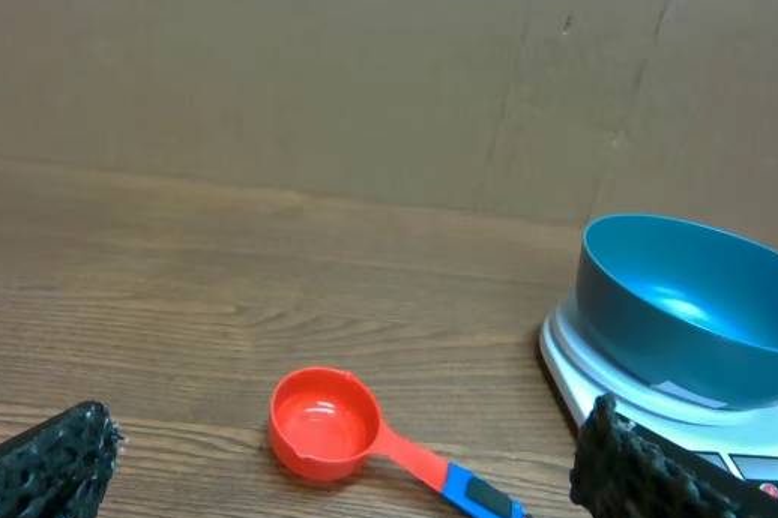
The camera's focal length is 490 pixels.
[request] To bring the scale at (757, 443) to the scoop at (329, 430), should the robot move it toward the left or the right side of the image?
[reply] left
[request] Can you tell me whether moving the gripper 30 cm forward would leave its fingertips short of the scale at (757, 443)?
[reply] no
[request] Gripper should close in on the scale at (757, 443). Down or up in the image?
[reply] down
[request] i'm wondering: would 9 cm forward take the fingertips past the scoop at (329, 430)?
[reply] no
